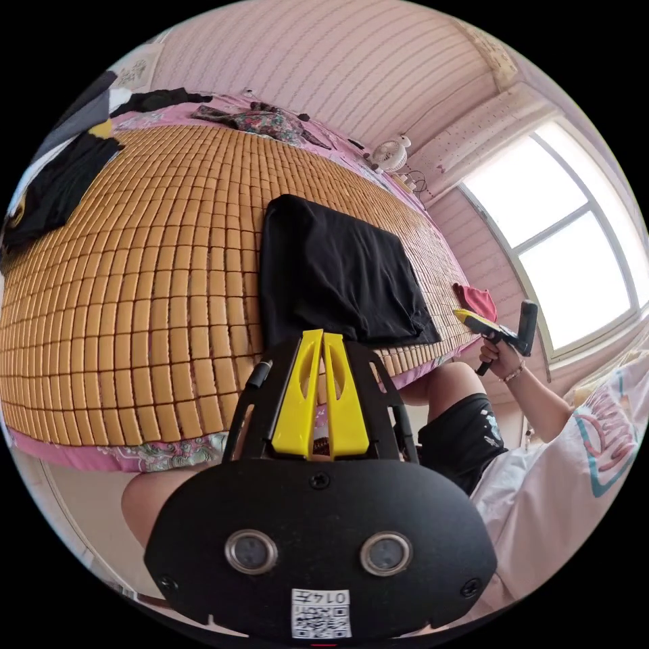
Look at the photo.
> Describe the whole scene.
A bed with a tan tiled mat over pink bedding fills much of a room with pink striped walls and a bright window. A folded black garment lies in the middle of the mat, with more dark clothes at the left and a small white fan near the far edge. A person in a white top and black shorts sits by the bed, holding a second device with a yellow tip.
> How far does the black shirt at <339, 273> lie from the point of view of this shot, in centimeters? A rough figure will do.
approx. 37cm
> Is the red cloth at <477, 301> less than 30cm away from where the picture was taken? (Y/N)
N
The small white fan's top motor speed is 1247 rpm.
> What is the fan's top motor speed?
The fan's top motor speed is 1247 rpm.
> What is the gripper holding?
The gripper's yellow jaws are closed and don't appear to be holding anything.
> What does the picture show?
A fisheye view shows a gripper with yellow jaws in front of a bed covered by a tan tiled mat, with a folded black garment on it and a person sitting beside it.
